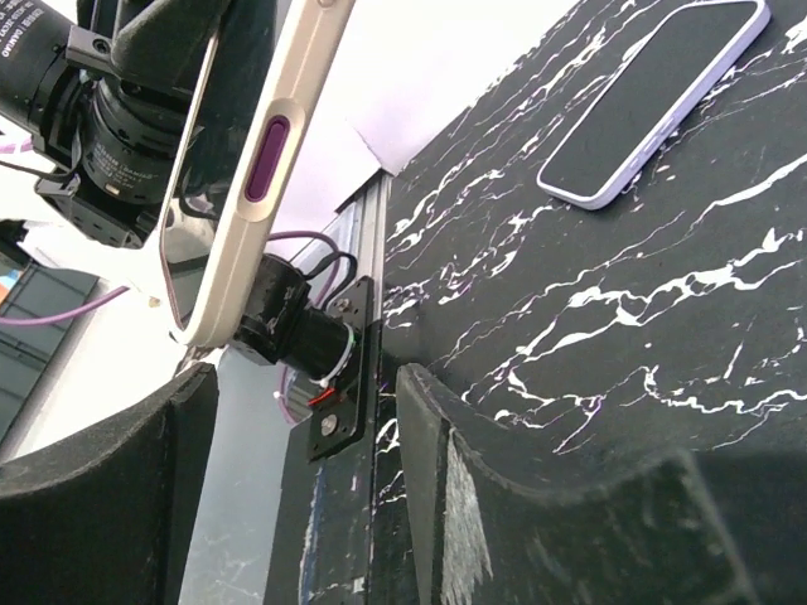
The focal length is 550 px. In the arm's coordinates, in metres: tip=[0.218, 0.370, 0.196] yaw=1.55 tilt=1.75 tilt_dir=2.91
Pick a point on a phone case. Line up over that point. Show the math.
Phone case: pixel (322, 28)
Spot straight below the gripper: (303, 372)
Offset right in the image ≈ 0.068 m
Offset up in the image ≈ 0.005 m
Image right, in the arm's axes = (cos(yaw), sin(yaw)) = (cos(1.55), sin(1.55)) = (0.021, 1.000)
Image up, in the arm's axes = (-sin(yaw), cos(yaw)) = (-1.000, 0.021)
Move = offset right · image right + offset up · image up = 0.068 · (0.021, 1.000) + 0.005 · (-1.000, 0.021) = (-0.004, 0.068) m
New position = tip + move = (0.218, 0.370) + (-0.004, 0.068) = (0.214, 0.438) m
Length of the move = √((-0.004)² + 0.068²) = 0.068 m
Lined up to begin with (within 0.02 m)? 0.068 ≥ 0.02, so no
